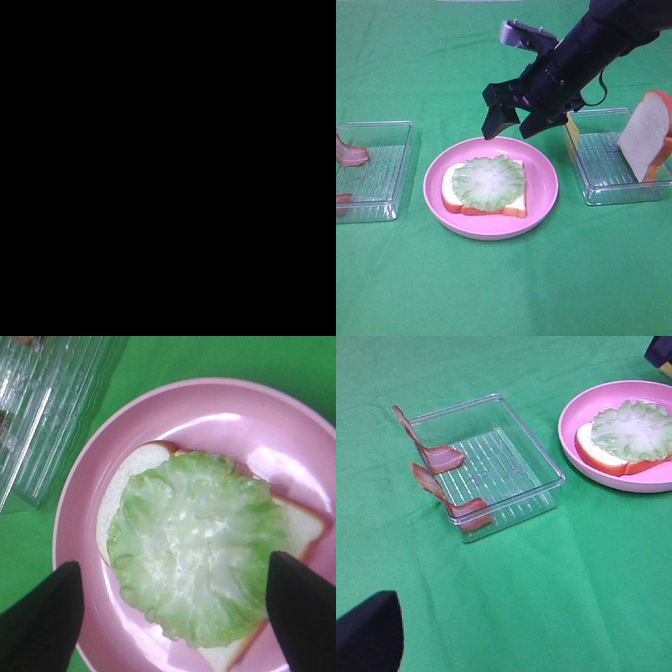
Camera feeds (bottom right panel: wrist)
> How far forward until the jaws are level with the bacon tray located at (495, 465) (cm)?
around 40.8 cm
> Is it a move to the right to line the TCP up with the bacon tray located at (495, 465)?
nope
